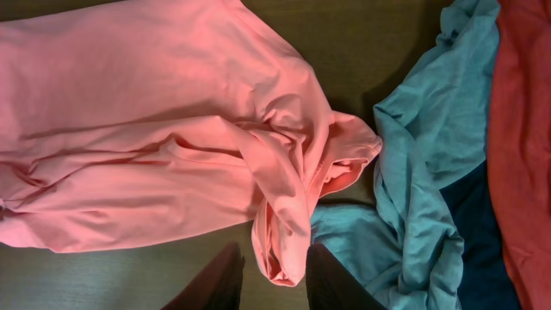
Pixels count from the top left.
The arm's lateral step to align the jaws with the pale grey-blue garment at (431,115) is 6.8 inches right.
From the fingertips, the distance to the pink cloth at (176,138) comes to 11.2 inches.
Depth-wise, along the approach, the pale grey-blue garment lies in front of the fingers by 8.9 inches.
